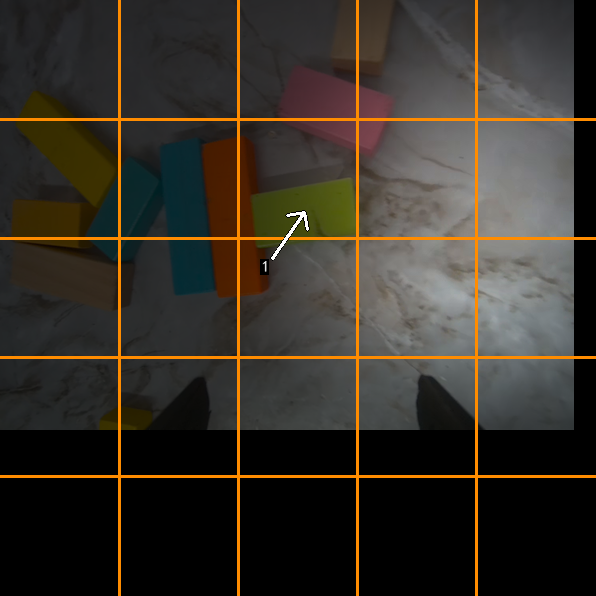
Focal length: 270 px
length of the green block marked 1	59 mm
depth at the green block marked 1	152 mm
